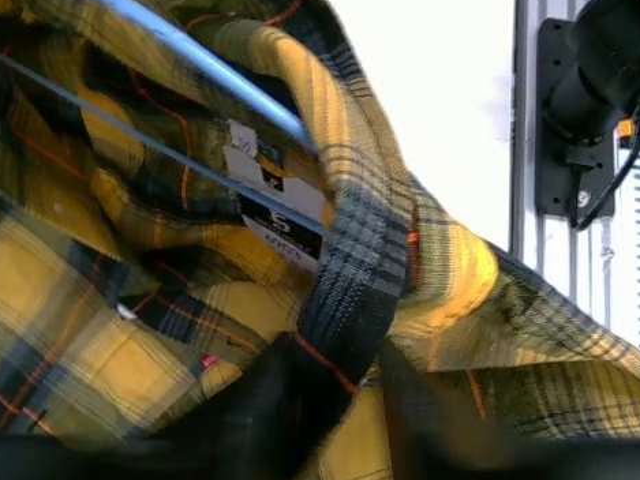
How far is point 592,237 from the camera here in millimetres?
454

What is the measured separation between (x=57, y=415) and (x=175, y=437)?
0.986ft

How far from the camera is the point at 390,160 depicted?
0.381ft

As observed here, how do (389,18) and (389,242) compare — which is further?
(389,18)

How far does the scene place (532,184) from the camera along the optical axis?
467 millimetres

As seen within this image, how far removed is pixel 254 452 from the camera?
0.221 ft

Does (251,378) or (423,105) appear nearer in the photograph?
(251,378)

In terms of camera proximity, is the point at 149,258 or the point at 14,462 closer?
the point at 14,462

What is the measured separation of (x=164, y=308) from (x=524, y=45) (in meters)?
0.42

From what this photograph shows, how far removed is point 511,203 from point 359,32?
0.21 m

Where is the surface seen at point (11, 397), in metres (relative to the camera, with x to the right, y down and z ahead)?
(-0.190, 0.097, 0.327)

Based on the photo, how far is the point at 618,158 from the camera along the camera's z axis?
479mm

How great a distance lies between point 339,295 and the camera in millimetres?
103

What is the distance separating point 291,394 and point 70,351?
27.8cm

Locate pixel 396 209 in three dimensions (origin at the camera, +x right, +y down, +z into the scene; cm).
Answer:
(1.6, -0.6, 11.1)

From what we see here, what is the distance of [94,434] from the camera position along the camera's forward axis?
1.070 ft

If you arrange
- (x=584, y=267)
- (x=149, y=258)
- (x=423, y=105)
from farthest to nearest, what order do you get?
(x=423, y=105) → (x=584, y=267) → (x=149, y=258)

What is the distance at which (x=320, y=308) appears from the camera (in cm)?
10.4

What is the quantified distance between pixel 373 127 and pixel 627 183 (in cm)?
44.1

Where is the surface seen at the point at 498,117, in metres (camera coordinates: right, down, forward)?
(0.164, -0.111, 0.488)

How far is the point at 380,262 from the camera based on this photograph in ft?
0.34

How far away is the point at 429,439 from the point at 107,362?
30.5cm

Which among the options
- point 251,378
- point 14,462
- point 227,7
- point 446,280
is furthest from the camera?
point 227,7
